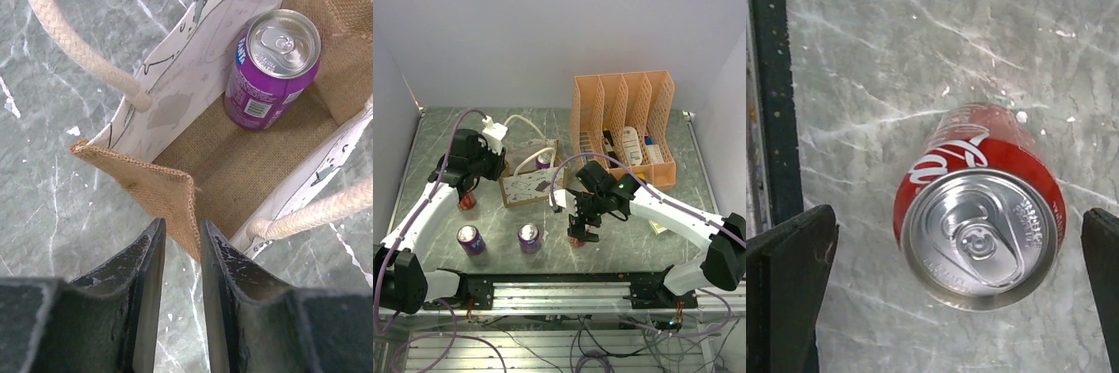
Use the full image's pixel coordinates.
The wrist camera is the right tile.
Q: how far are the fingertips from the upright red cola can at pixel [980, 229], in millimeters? 16 millimeters
